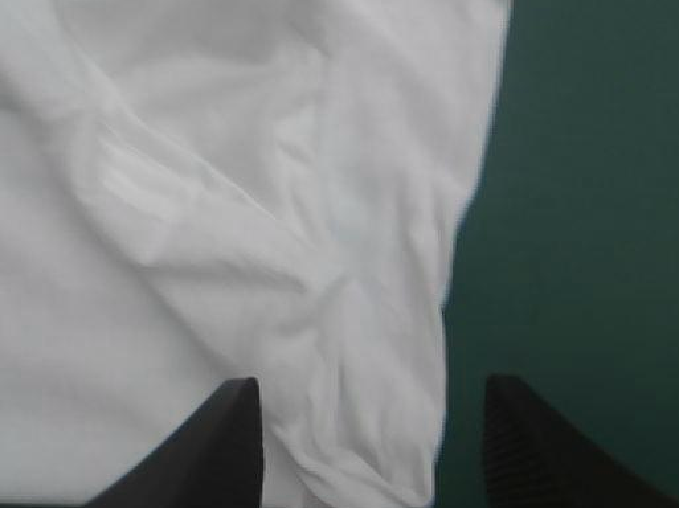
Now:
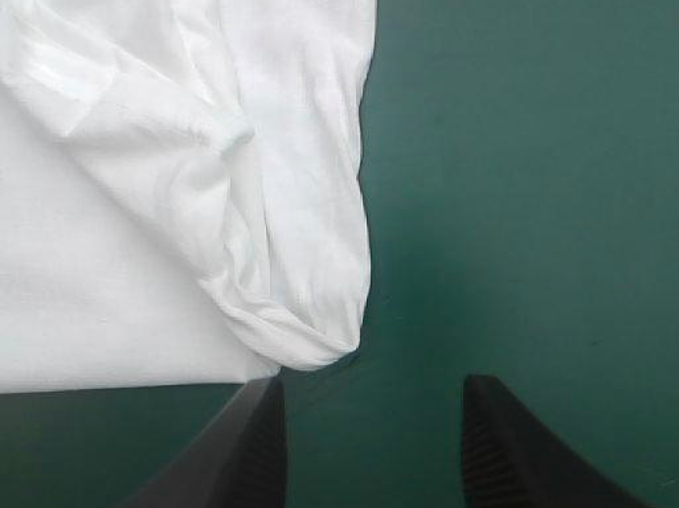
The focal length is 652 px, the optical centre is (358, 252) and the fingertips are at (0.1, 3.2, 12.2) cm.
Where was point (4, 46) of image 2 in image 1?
[83, 159]
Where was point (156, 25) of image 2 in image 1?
[255, 150]
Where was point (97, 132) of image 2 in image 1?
[180, 265]
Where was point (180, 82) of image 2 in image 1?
[273, 212]
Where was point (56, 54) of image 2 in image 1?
[134, 161]
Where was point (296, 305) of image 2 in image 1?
[363, 443]
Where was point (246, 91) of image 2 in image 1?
[338, 220]
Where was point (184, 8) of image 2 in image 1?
[287, 135]
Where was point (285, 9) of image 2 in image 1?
[388, 138]
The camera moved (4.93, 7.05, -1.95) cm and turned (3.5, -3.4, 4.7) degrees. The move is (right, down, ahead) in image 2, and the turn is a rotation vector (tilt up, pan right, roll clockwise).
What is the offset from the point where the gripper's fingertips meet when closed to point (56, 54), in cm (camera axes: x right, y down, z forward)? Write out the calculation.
In image 1: (134, 161)
Lens distortion: small
Without the rotation = (134, 161) rotated by (-3.5, 3.4, -4.7) degrees = (173, 219)
Disparity in y = 219 − 54 = 165 px
Pixels from centre = 219 − 252 = -33 px
Depth = (focal length × move down − pixels from centre × move ahead) ÷ disparity = (652 × 7.05 − (-33) × (-1.95)) ÷ 165 = (4596.6 − 64.35) ÷ 165 = 4532.25 ÷ 165 = 27.5 cm
Right of the camera ≈ -12.6 cm
Down from the camera ≈ -8.2 cm
From the fingertips = (right, down, depth) − fingertips = (-12.6, -8.2, 27.5) − (0.1, 3.2, 12.2) = (-12.7, -11.4, 15.3) cm
Would closing now pinch that exact spot? no
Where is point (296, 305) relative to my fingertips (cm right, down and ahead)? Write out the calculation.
In image 1: (363, 443)
Lens distortion: small
Without the rotation = (363, 443) rotated by (-3.5, 3.4, -4.7) degrees = (420, 485)
Disparity in y = 485 − 305 = 180 px
Pixels from centre = 485 − 252 = 233 px
Depth = (focal length × move down − pixels from centre × move ahead) ÷ disparity = (652 × 7.05 − 233 × (-1.95)) ÷ 180 = (4596.6 − (-454.35)) ÷ 180 = 5050.95 ÷ 180 = 28.1 cm
Right of the camera = (x − centre x) × depth ÷ focal length = (296 − 358) × 28.1 ÷ 652 = -2.7 cm
Down from the camera = (y − centre y) × depth ÷ focal length = (305 − 252) × 28.1 ÷ 652 = 2.3 cm
From the fingertips = (right, down, depth) − fingertips = (-2.7, 2.3, 28.1) − (0.1, 3.2, 12.2) = (-2.8, -0.9, 15.9) cm
Would closing now pinch that exact spot? no
